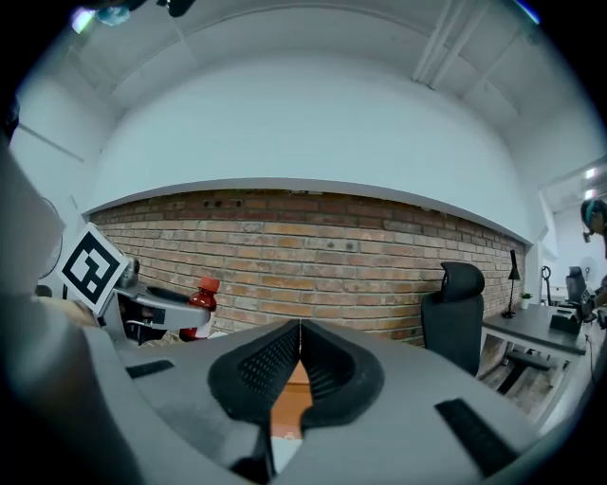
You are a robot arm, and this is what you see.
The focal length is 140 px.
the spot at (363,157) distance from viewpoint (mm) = 497
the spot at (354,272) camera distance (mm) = 585
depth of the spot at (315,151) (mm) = 501
